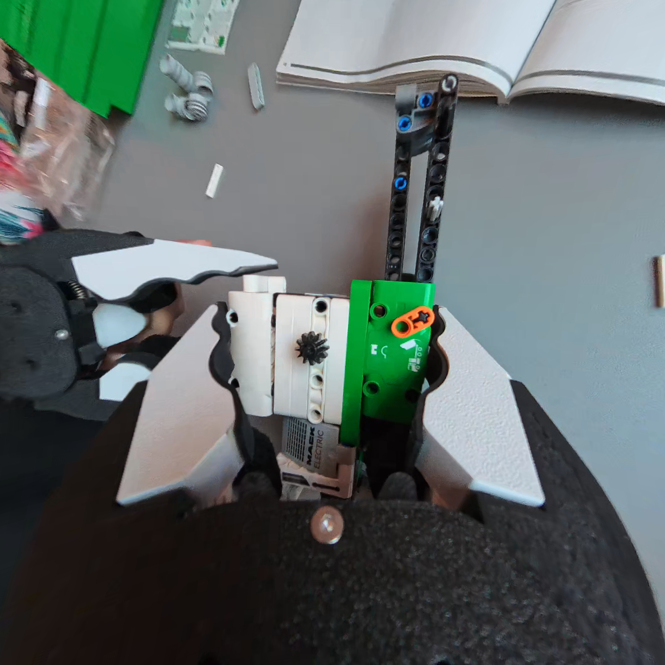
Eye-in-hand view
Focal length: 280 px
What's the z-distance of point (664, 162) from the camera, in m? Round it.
0.13 metres

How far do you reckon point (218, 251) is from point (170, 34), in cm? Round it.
36 centimetres

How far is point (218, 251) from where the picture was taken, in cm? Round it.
15 centimetres

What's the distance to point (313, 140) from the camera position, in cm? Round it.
22 centimetres

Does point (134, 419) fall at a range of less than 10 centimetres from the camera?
yep

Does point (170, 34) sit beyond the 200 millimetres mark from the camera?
yep

